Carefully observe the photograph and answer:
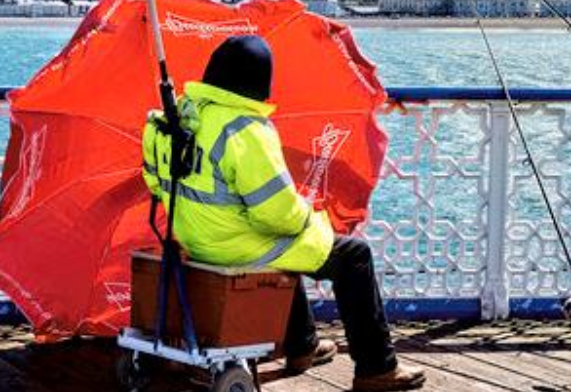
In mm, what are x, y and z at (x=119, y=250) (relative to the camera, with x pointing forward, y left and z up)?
(4495, 524, -172)

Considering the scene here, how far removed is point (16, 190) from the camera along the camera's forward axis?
4317 millimetres

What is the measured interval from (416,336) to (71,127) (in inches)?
57.0

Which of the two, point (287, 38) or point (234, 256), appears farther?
point (287, 38)

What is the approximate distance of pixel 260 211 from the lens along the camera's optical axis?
381cm

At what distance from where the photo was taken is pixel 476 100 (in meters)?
5.08

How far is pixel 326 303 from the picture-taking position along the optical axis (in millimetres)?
5165

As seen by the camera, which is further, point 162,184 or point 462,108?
point 462,108

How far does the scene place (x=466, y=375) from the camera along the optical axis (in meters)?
4.43

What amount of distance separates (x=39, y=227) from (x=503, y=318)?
5.98 ft

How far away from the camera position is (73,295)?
432cm

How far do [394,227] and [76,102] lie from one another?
1489 mm

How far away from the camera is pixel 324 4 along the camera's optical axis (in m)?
8.50

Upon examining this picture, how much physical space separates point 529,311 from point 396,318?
1.65 ft

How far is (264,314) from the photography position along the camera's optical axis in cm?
400

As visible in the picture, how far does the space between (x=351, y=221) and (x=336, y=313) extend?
580mm

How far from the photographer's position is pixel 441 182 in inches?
816

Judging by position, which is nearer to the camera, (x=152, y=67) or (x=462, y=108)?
(x=152, y=67)

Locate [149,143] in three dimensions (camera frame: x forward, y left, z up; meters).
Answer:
(3.95, 0.38, 0.15)

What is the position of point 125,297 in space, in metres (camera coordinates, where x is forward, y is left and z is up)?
(4.53, 0.51, -0.32)

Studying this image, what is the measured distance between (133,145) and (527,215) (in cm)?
1331
